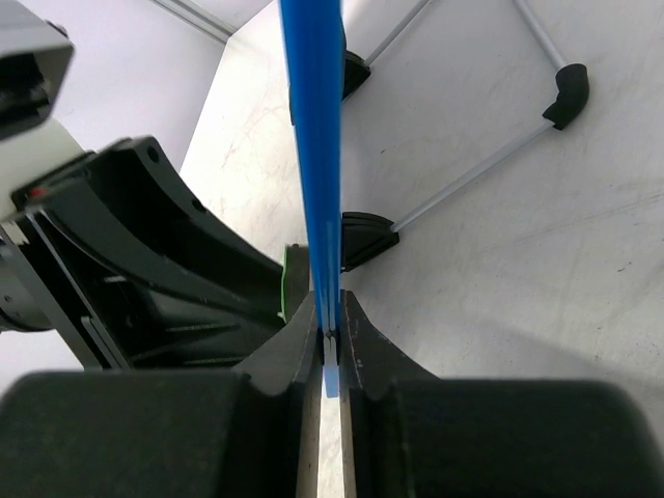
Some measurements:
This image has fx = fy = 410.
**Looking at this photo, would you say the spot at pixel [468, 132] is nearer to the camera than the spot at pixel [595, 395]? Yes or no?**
No

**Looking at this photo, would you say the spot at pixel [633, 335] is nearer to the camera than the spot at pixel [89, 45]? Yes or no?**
Yes

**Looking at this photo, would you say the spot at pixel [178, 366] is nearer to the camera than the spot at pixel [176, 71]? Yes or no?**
Yes

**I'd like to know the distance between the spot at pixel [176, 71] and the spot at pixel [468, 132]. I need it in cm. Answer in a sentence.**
The distance from the spot at pixel [176, 71] to the spot at pixel [468, 132] is 72.0 centimetres.

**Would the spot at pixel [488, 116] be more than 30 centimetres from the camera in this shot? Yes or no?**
No

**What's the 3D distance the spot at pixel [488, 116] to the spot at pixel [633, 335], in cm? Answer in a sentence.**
The Euclidean distance from the spot at pixel [488, 116] to the spot at pixel [633, 335] measures 11.7 centimetres.

